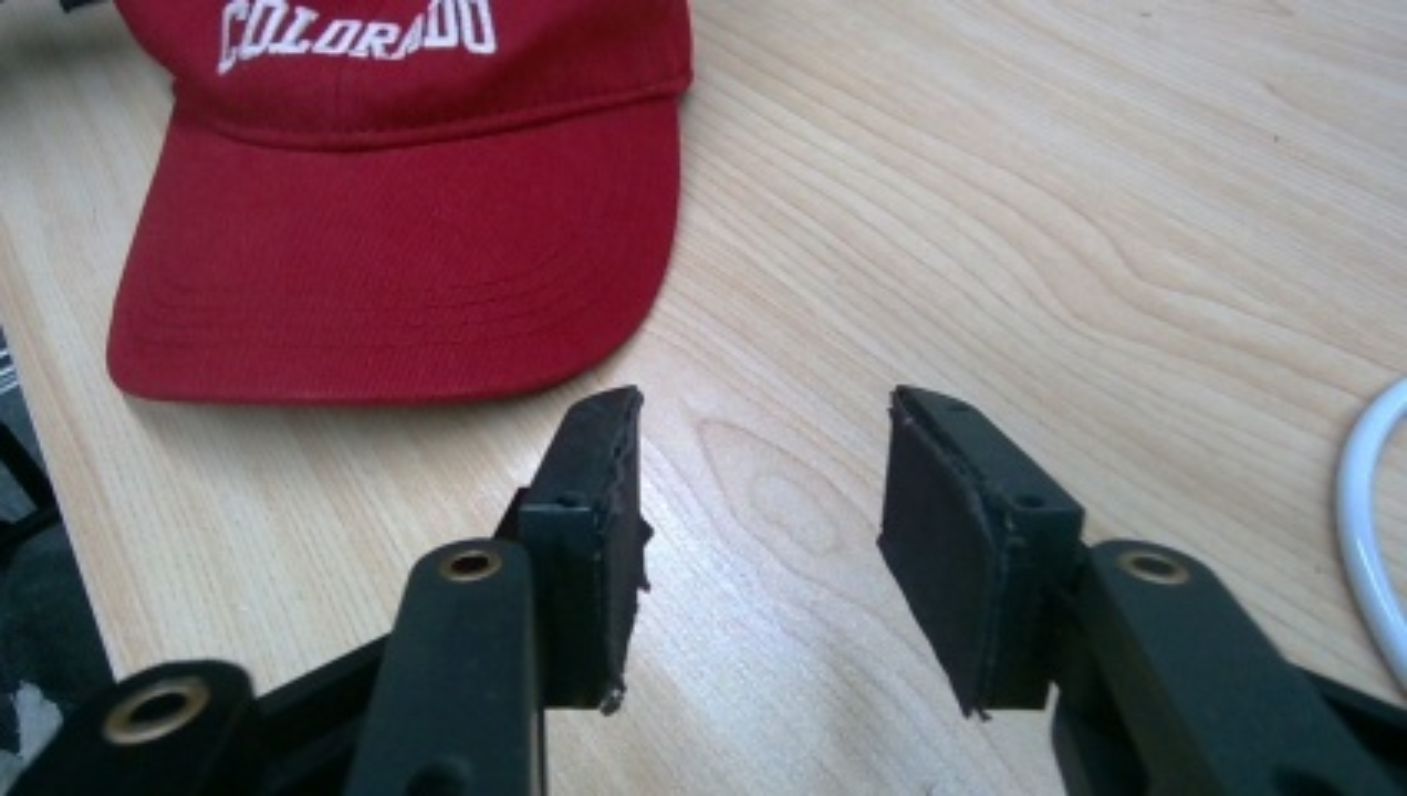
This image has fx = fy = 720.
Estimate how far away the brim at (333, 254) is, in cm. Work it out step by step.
Physical span: about 15.0 cm
Edges: (129, 257), (667, 250)
Apparent span = sqrt((667 - 129)^2 + (257 - 250)^2) = 538 px
Distance from the camera = focal length * physical span / apparent span = 720 * 15.0 / 538 = 20.1 cm
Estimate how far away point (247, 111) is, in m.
0.21
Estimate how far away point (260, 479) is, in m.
0.17
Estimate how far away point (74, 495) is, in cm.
17.5
